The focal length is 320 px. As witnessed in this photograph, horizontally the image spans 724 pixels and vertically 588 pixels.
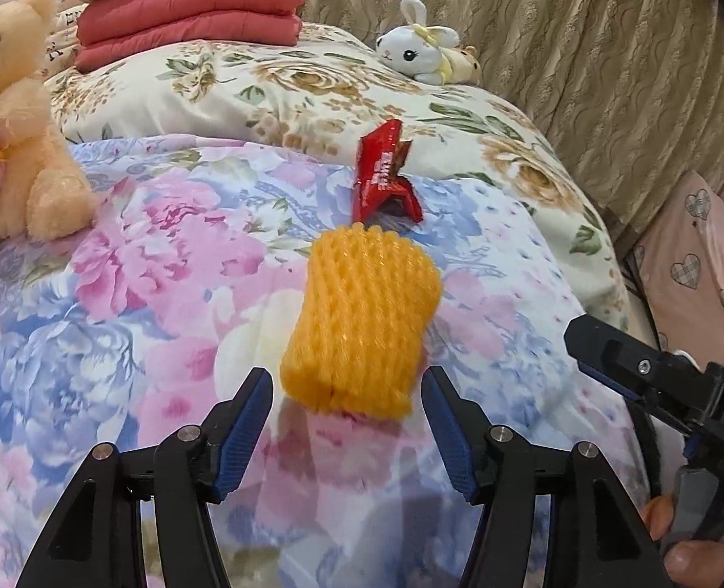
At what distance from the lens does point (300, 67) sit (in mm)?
386

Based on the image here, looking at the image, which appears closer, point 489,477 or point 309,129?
point 489,477

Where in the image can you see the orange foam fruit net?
[361, 316]

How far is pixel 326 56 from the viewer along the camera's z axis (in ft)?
1.495

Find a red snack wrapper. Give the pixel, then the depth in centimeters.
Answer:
[385,175], 20.3 centimeters

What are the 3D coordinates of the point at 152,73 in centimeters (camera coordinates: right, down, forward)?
(-33.3, -36.1, 33.4)

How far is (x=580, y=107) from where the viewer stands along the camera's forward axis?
40.58 inches

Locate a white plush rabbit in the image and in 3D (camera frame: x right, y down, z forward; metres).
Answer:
[422,42], at (0.137, -0.525, 0.501)

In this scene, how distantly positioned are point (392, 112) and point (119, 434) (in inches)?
18.41

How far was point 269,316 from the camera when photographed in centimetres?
16.1

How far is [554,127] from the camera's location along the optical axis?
3.731ft

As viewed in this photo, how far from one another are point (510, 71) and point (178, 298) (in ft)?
4.874

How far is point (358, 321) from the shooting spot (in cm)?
11.4

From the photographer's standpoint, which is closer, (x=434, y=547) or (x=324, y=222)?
(x=434, y=547)

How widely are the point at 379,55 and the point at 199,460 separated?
0.756 meters

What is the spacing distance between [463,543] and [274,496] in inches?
3.49

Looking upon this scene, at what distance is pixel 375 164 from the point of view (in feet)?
0.673

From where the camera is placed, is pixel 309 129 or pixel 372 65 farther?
pixel 372 65

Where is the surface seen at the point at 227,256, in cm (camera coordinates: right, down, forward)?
(-8.1, -2.3, 17.8)

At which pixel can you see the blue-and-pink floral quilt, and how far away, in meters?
(103, 324), 0.127 meters

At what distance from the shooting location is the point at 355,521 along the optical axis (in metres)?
0.107
